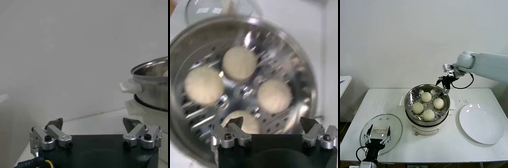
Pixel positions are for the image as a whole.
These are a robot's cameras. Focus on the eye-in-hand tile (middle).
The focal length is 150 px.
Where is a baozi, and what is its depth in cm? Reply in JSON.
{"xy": [274, 95], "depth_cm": 31.0}
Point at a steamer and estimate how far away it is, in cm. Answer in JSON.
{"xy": [171, 68], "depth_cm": 28.1}
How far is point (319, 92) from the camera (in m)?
0.568
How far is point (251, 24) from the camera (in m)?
0.336
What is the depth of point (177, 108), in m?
0.286
